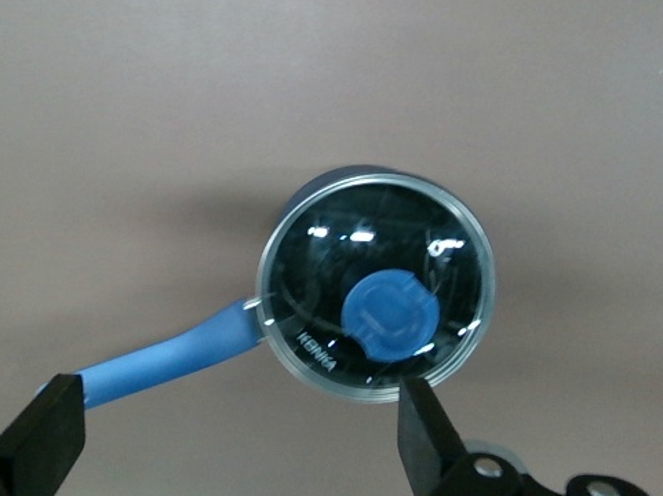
> Is the lid at (376,285)'s width bigger than 30 centimeters?
A) No
B) Yes
A
> I'd like the distance from the camera to the handle at (163,356).
A) 65.7 centimeters
B) 38.0 centimeters
B
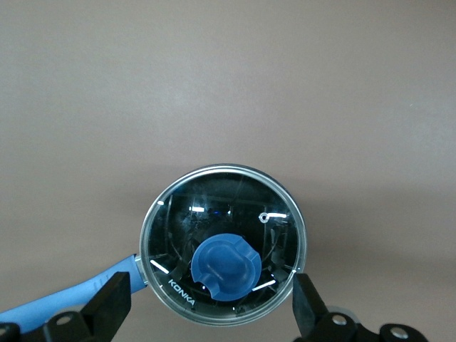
> Is the blue knob at (224,267)'s width bigger than 15 centimeters?
A) Yes
B) No
B
> I'd like the distance from the camera to the blue knob at (224,267).
A) 14.7 centimeters
B) 24.3 centimeters
C) 66.6 centimeters
D) 40.2 centimeters
B
